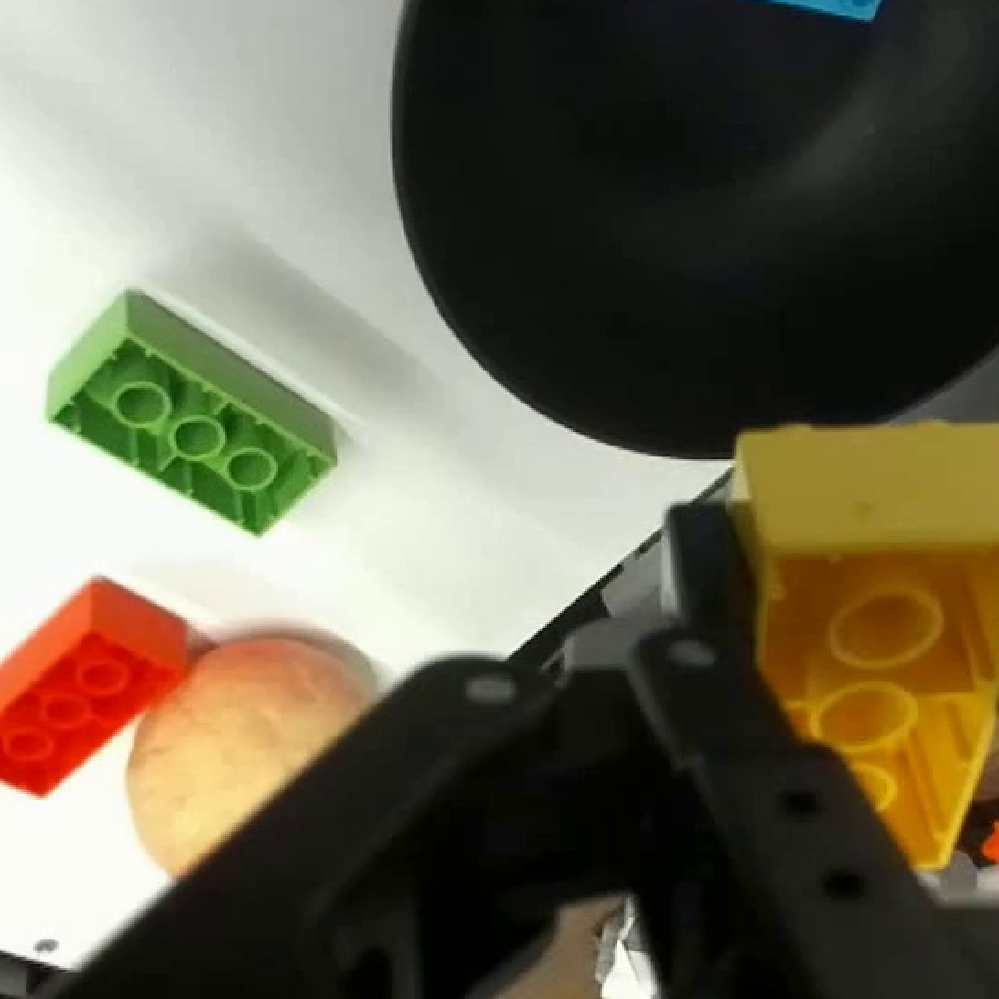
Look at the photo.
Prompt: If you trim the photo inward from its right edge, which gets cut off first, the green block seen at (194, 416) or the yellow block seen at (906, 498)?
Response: the yellow block

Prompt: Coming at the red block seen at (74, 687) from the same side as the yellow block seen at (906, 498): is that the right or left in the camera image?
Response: right

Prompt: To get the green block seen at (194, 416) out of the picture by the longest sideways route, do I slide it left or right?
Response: right

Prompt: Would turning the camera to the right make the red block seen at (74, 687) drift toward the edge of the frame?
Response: yes

